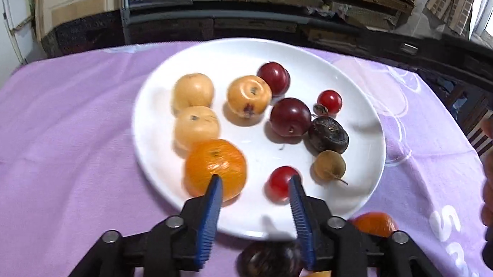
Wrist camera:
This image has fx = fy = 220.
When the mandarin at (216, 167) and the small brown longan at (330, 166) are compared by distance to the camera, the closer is the mandarin.
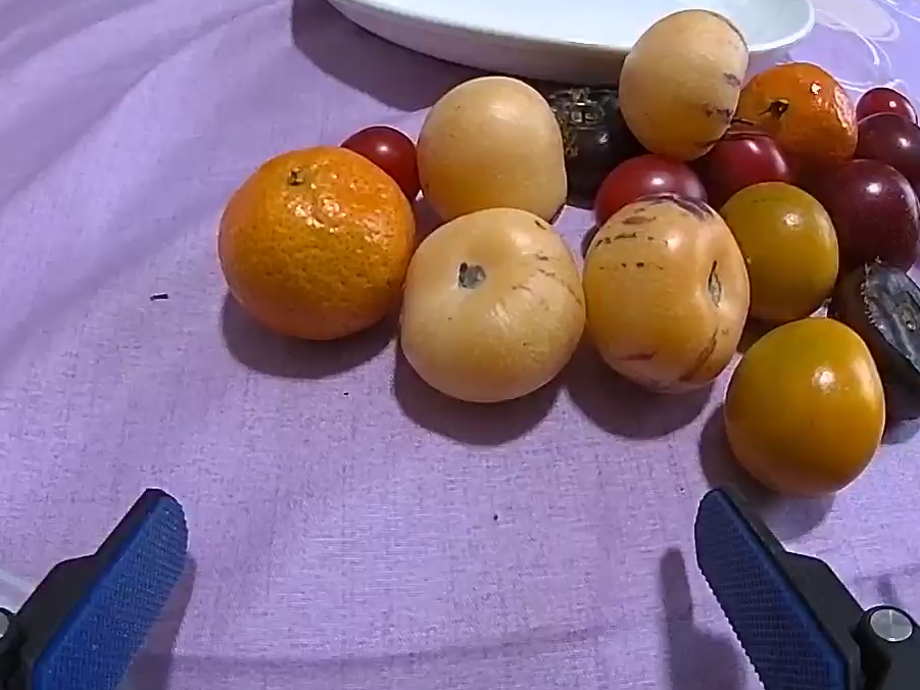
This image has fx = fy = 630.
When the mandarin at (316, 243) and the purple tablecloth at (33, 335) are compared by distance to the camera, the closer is the mandarin.
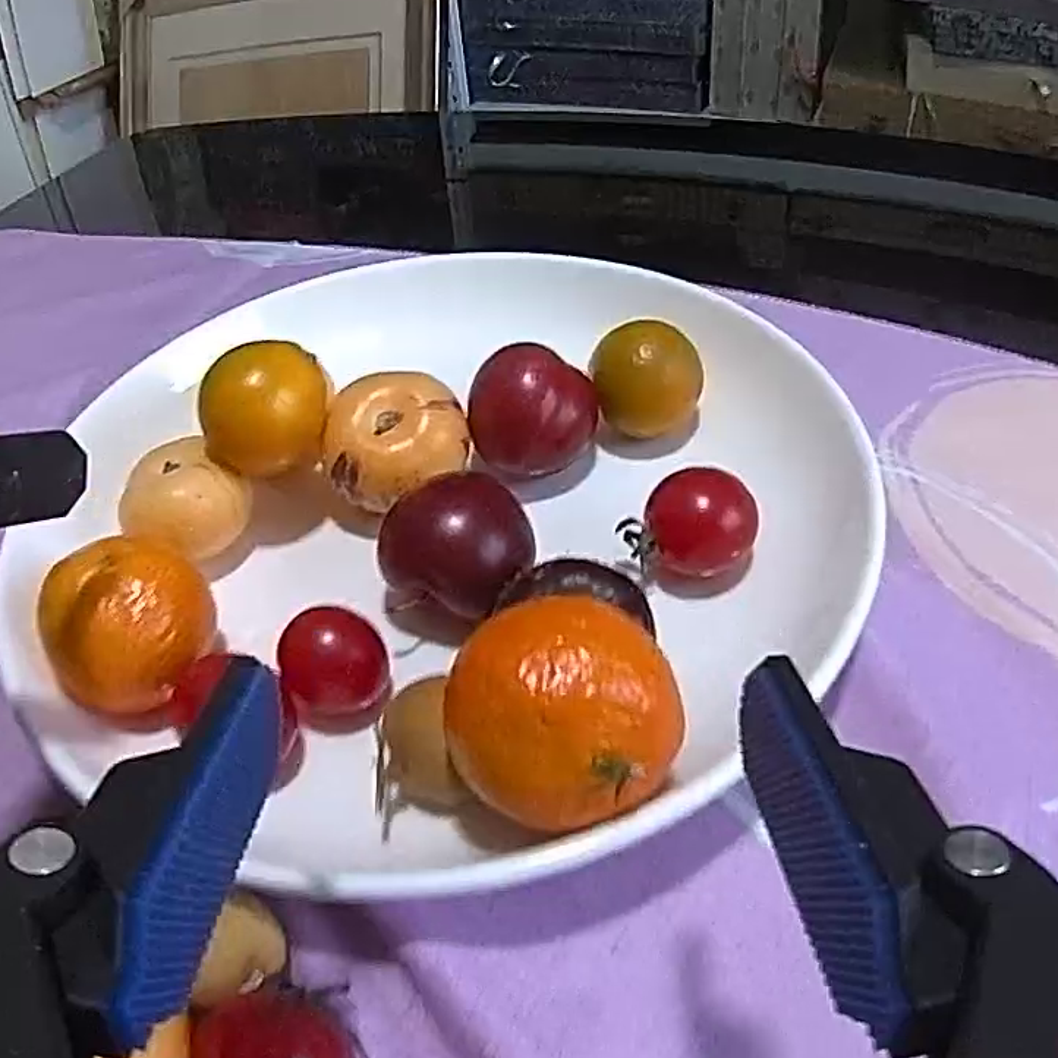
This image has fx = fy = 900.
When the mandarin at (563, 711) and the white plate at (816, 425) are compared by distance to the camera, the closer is the mandarin.
